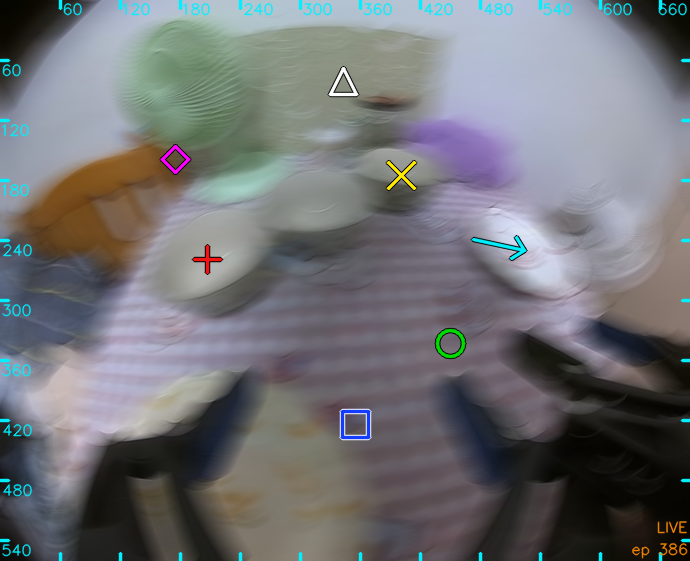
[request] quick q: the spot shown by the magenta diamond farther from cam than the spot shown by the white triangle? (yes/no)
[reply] Yes
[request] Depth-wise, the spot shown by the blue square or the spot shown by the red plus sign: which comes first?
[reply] The spot shown by the blue square
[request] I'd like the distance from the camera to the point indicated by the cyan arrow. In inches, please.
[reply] 12.8 in
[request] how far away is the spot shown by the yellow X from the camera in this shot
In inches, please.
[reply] 14.4 in
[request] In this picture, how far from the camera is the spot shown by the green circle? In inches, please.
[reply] 9.7 in
